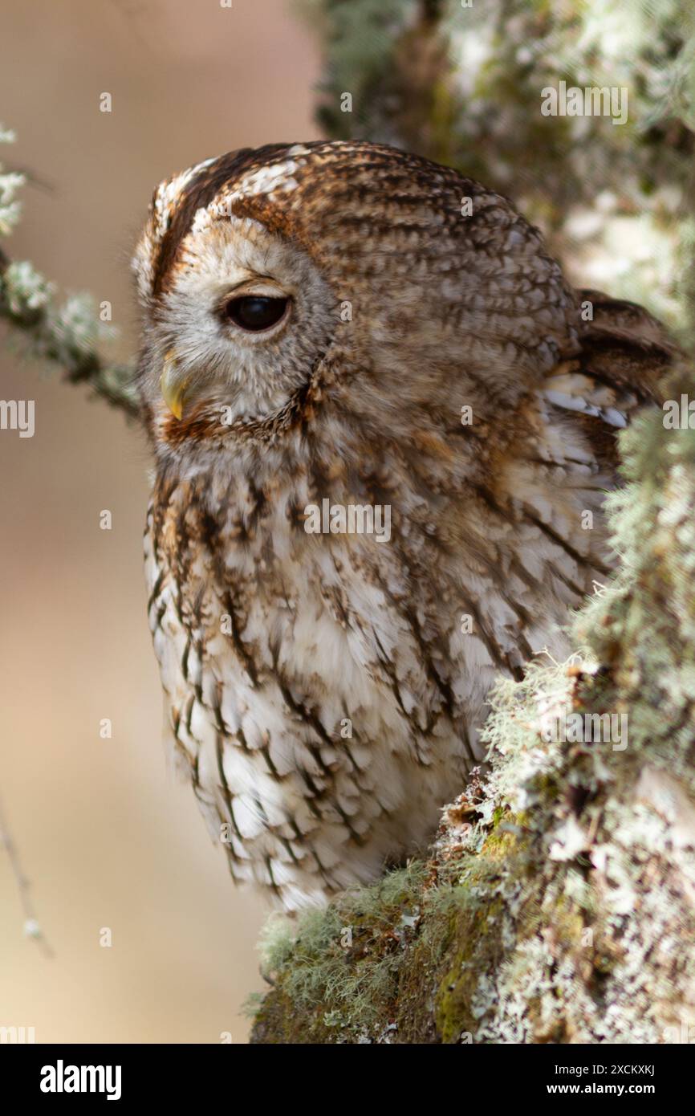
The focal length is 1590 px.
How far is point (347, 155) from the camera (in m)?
0.465
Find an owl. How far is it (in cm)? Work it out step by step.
Location: (362, 488)
Opposite edges: (323, 901), (389, 148)
Span in the image = √((389 − 323)² + (901 − 148)²) = 756 px
Physical span ≈ 22.0 cm
Distance from the camera = focal length × physical span / span in the image = 1590 × 22.0 / 756 = 46.3 cm
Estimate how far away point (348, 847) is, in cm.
48.8
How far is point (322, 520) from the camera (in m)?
0.463
